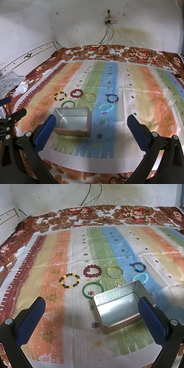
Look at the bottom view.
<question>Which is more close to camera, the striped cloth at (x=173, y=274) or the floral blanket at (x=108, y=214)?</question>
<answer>The striped cloth</answer>
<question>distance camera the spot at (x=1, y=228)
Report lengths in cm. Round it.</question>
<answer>Approx. 75 centimetres</answer>
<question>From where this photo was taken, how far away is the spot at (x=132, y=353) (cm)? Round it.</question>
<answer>Approx. 21 centimetres</answer>
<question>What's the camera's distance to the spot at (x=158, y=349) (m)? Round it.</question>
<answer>Approx. 0.19 metres</answer>
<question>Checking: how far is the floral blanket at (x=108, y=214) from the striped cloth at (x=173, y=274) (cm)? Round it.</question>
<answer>Approx. 85 centimetres</answer>
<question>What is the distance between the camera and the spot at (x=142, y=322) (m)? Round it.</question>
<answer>Approx. 0.28 metres</answer>
